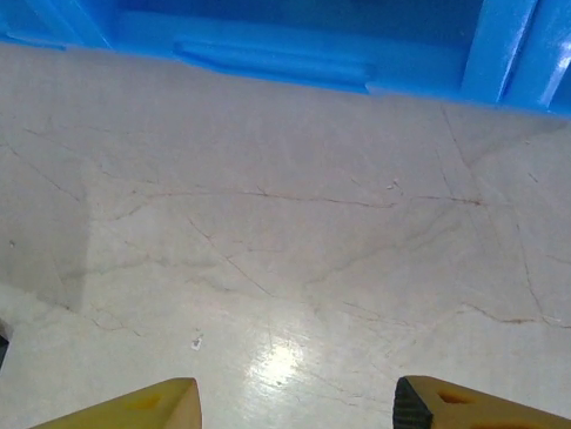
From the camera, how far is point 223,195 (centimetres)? 23.3 centimetres.
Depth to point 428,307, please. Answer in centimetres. 20.6 centimetres.
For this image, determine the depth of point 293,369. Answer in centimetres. 23.3 centimetres.
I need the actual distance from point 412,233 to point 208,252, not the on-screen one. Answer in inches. 4.1 inches.
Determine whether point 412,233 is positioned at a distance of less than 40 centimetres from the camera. Yep.
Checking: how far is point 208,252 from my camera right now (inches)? 9.4 inches.
